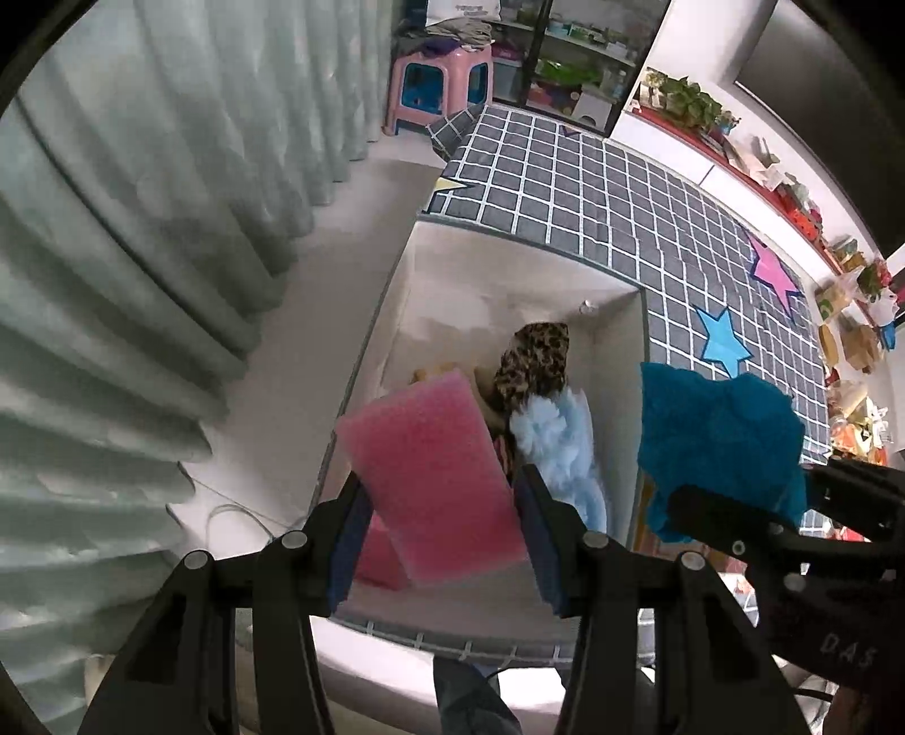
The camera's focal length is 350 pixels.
Operator: Wider than 3 inches? I mean the pink sponge seen at x=430, y=481. Answer in JSON.
Robot: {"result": false}
Operator: Which has the lower depth value, the white box seen at x=617, y=362 or the pink sponge seen at x=430, y=481? Answer in JSON.
Robot: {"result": "pink sponge"}
